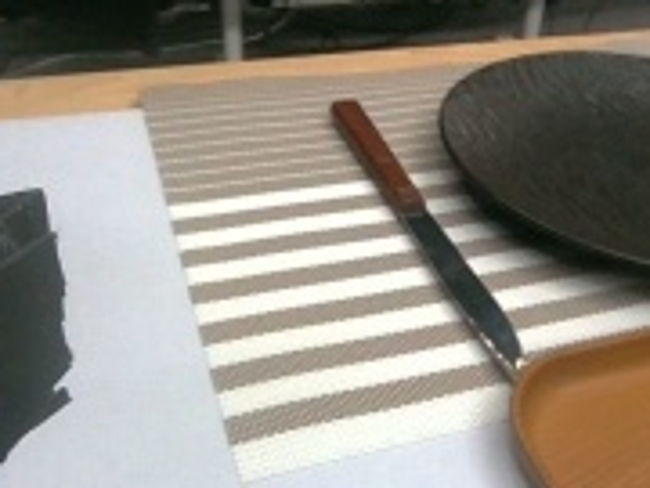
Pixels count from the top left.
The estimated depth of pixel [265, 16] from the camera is two hundred thirteen centimetres.
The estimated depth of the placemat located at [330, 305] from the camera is thirty centimetres.
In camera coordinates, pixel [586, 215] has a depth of thirty-three centimetres.
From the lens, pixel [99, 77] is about fifty centimetres away.
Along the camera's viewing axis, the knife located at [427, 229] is thirty-three centimetres out.
